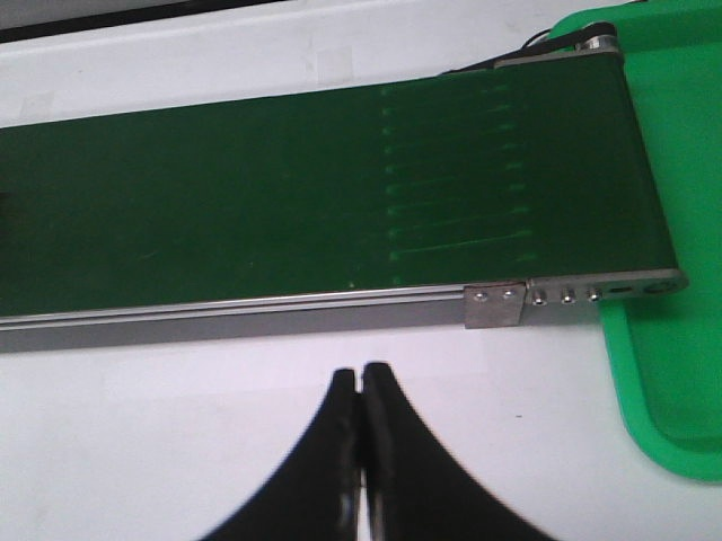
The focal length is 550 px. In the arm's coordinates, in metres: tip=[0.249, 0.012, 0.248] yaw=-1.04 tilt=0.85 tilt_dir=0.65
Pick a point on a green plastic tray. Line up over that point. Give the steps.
Green plastic tray: pixel (662, 340)
Where the gripper would land: (425, 498)
Error right in the image ≈ 0.148 m
Error up in the image ≈ 0.085 m
Image right, in the arm's axes = (cos(yaw), sin(yaw)) = (cos(-1.04), sin(-1.04)) = (0.506, -0.862)
Image up, in the arm's axes = (-sin(yaw), cos(yaw)) = (0.862, 0.506)
Move = error right × image right + error up × image up = 0.148 × (0.506, -0.862) + 0.085 × (0.862, 0.506) = (0.148, -0.085) m
Target = tip + move = (0.249, 0.012) + (0.148, -0.085) = (0.397, -0.073) m
Length of the move = √(0.148² + (-0.085)²) = 0.171 m
Lined up before the move (within 0.02 m)? 0.171 ≥ 0.02, so no
